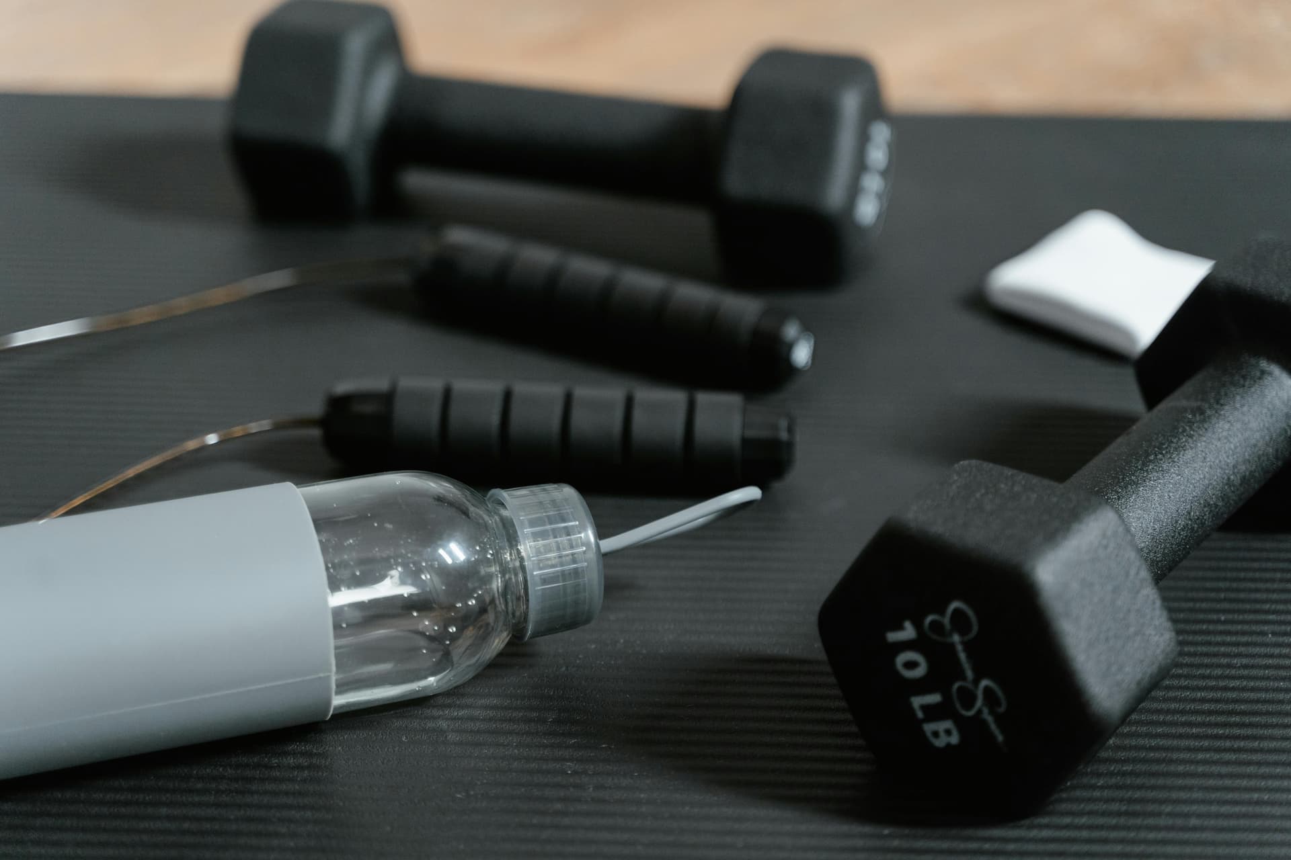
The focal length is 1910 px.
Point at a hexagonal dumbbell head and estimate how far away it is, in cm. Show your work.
Location: (996, 637)
Edge pixels: (879, 764), (1109, 508)
Size in the image = sqrt((1109 - 879)^2 + (764 - 508)^2) = 344 px
Physical size: about 8.5 cm
Distance from the camera = focal length * physical size / size in the image = 1910 * 8.5 / 344 = 47.2 cm
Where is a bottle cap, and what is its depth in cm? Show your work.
Location: (555, 556)
Edge pixels: (540, 484), (571, 629)
Size in the image = sqrt((571 - 540)^2 + (629 - 484)^2) = 148 px
Physical size: about 4.1 cm
Distance from the camera = focal length * physical size / size in the image = 1910 * 4.1 / 148 = 52.9 cm
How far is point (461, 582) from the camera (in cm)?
51.7
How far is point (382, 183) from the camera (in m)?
0.747
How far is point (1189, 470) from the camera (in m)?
0.529
